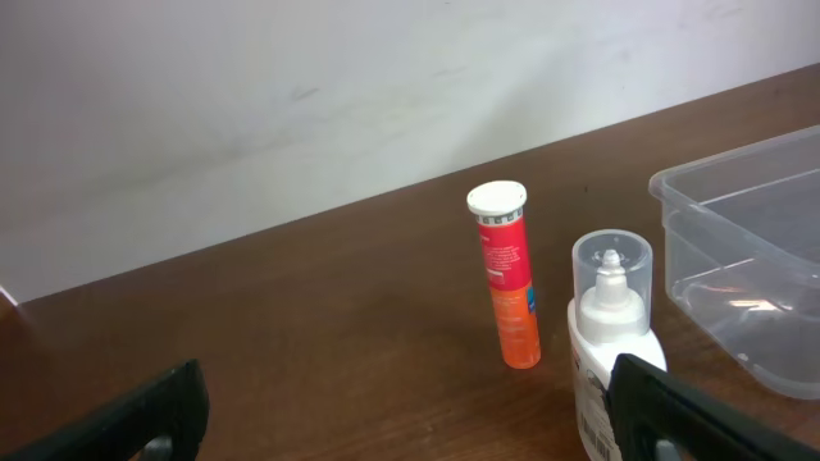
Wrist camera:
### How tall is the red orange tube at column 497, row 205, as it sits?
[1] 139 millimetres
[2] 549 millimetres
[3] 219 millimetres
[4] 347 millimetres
[1] 139 millimetres

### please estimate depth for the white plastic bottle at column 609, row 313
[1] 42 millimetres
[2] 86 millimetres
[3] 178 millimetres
[3] 178 millimetres

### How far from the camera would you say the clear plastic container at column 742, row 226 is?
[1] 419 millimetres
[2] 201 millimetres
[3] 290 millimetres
[3] 290 millimetres

